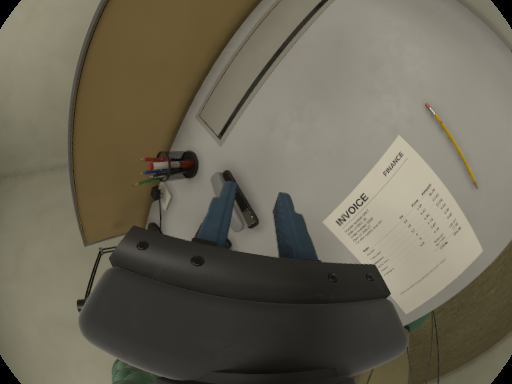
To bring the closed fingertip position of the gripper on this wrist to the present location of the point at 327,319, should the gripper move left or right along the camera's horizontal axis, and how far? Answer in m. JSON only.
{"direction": "right", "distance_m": 0.022}

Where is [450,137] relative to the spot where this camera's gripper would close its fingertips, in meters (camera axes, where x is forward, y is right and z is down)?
(0.011, 0.313, -0.092)

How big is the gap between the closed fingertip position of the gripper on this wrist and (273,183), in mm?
221

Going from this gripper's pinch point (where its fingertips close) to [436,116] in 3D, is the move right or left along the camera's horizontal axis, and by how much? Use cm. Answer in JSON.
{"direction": "right", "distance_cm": 29.0}

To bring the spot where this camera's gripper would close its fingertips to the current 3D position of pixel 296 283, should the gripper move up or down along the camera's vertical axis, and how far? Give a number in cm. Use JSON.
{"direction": "down", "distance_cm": 2.7}

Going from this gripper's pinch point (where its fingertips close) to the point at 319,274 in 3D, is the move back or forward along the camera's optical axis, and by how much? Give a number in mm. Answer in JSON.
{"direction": "back", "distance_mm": 91}

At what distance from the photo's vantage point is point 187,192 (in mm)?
539

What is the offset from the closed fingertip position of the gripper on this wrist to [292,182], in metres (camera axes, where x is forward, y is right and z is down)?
(0.194, 0.070, -0.023)

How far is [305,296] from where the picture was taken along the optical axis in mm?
52

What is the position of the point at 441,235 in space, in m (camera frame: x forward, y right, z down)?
(0.194, 0.324, 0.076)

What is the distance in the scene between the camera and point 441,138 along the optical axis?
17.9cm

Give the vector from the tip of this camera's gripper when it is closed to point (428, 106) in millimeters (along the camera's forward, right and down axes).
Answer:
(24, 278, -142)

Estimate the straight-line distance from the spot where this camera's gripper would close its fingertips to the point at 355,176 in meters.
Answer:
0.214

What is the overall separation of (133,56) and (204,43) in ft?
0.603

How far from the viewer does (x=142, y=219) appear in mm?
769

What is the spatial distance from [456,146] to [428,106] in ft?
0.265

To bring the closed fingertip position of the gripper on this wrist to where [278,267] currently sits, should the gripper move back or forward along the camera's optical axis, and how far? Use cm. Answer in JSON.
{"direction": "back", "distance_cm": 9.1}

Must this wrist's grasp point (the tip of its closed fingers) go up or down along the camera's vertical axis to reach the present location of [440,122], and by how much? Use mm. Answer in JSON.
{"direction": "up", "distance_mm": 116}

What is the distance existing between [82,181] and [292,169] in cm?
60.3

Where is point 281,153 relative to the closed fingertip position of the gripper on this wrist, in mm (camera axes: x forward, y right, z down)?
(197, 50, -80)
